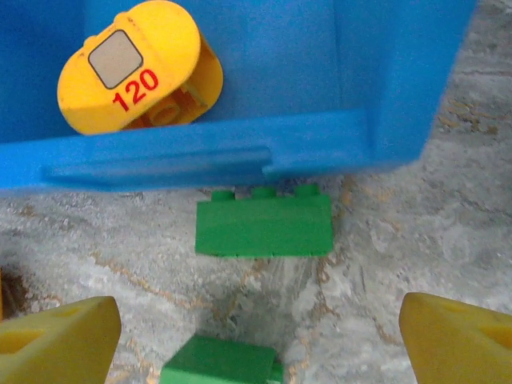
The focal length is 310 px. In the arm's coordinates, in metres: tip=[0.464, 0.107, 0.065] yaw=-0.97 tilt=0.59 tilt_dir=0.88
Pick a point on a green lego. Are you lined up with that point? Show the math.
Green lego: pixel (264, 226)
Going straight down, the gripper lands at: (279, 284)
Offset right in the image ~ -0.001 m
Offset up in the image ~ 0.026 m
Image right, in the arm's axes = (cos(yaw), sin(yaw)) = (cos(-0.97), sin(-0.97)) = (0.565, -0.825)
Image up, in the arm's axes = (-sin(yaw), cos(yaw)) = (0.825, 0.565)
Move = offset right * image right + offset up * image up = -0.001 * (0.565, -0.825) + 0.026 * (0.825, 0.565) = (0.021, 0.016) m
Target = tip + move = (0.464, 0.107) + (0.021, 0.016) = (0.485, 0.123) m
Distance to move = sqrt(0.021**2 + 0.016**2) = 0.026 m
Lined up (within 0.02 m)? 0.026 >= 0.02, so no
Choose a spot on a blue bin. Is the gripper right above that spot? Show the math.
Blue bin: pixel (334, 83)
Going straight down, the gripper lands at: (279, 284)
Offset right in the image ~ 0.028 m
Offset up in the image ~ 0.086 m
Image right, in the arm's axes = (cos(yaw), sin(yaw)) = (cos(-0.97), sin(-0.97)) = (0.565, -0.825)
Image up, in the arm's axes = (-sin(yaw), cos(yaw)) = (0.825, 0.565)
Move = offset right * image right + offset up * image up = 0.028 * (0.565, -0.825) + 0.086 * (0.825, 0.565) = (0.087, 0.025) m
Target = tip + move = (0.464, 0.107) + (0.087, 0.025) = (0.551, 0.132) m
Distance to move = sqrt(0.087**2 + 0.025**2) = 0.091 m
Lined up (within 0.02 m)? 0.091 >= 0.02, so no
